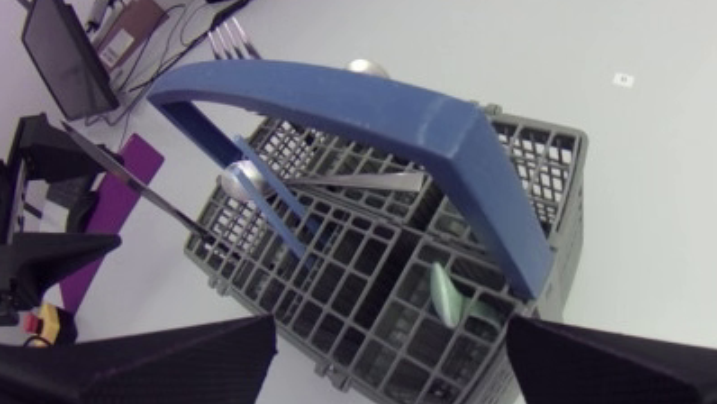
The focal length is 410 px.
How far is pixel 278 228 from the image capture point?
0.630 ft

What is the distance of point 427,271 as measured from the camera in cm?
17.5

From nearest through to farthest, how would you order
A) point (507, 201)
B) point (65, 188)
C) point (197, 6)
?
point (507, 201)
point (65, 188)
point (197, 6)

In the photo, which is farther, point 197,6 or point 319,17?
point 197,6

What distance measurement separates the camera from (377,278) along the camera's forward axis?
18.1 cm

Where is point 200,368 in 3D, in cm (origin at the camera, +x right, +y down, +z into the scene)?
(-2.9, 2.9, 6.5)

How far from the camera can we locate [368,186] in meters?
0.206

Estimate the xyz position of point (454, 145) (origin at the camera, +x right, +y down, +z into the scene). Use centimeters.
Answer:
(2.1, -1.2, 8.6)

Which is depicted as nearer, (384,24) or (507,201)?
(507,201)

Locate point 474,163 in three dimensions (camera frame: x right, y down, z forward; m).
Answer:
(0.027, -0.009, 0.091)

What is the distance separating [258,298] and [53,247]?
0.457 feet

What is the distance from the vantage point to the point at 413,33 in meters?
0.473

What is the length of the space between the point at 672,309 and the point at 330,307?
0.702 feet

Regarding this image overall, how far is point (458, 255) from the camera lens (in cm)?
16.5

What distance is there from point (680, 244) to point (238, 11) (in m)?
0.943

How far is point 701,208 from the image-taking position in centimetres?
21.5

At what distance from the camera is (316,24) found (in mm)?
611

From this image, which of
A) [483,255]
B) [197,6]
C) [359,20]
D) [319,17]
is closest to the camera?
[483,255]

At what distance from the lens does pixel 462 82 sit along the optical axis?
15.34 inches

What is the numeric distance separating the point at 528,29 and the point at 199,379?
440mm

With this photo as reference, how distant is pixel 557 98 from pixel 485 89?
0.237ft

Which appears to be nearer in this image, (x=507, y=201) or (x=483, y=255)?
(x=507, y=201)
